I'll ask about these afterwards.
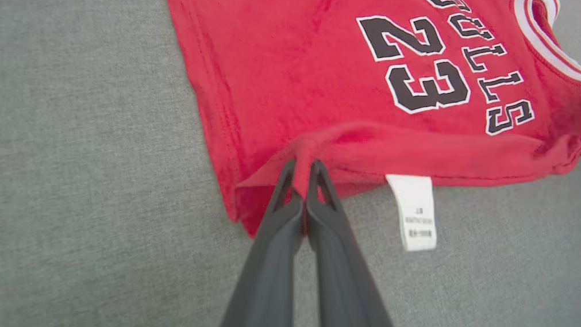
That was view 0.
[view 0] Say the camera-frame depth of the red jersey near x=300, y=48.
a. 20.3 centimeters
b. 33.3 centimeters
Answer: a
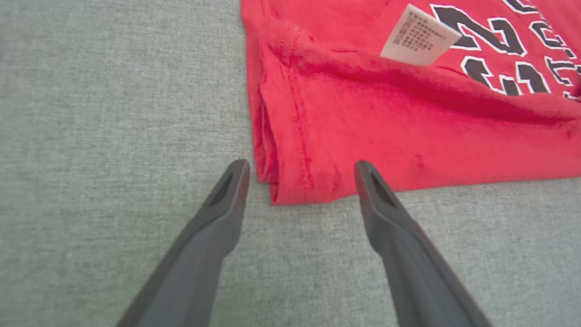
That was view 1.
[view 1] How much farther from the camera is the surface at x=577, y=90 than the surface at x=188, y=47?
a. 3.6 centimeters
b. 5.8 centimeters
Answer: b
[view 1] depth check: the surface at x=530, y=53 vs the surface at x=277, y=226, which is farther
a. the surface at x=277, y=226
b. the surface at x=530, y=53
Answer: b
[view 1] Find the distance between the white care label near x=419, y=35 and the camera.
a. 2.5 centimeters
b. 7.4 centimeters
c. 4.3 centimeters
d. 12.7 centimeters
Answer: d
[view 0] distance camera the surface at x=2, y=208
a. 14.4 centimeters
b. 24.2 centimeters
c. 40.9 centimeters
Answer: a
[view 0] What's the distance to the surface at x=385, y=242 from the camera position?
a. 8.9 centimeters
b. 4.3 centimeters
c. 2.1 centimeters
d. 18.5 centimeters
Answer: d
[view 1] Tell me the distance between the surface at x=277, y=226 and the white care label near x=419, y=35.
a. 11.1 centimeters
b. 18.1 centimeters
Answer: a
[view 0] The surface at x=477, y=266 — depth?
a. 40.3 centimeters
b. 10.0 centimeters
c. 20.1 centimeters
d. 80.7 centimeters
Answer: c
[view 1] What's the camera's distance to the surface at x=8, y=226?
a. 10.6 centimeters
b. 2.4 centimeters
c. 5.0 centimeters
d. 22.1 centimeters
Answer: a
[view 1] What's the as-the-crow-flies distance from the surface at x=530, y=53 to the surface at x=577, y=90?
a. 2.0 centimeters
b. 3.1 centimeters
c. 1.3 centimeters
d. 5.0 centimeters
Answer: d
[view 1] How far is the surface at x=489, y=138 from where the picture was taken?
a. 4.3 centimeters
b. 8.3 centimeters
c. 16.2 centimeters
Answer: c
